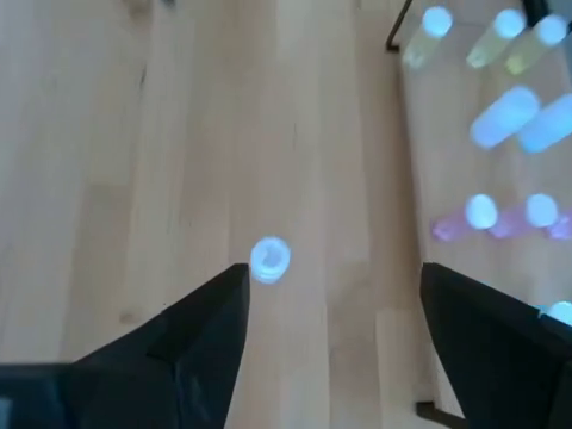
Q: How far apart are the fingertips and the white bottle at (567, 113)?
A: Around 34.9cm.
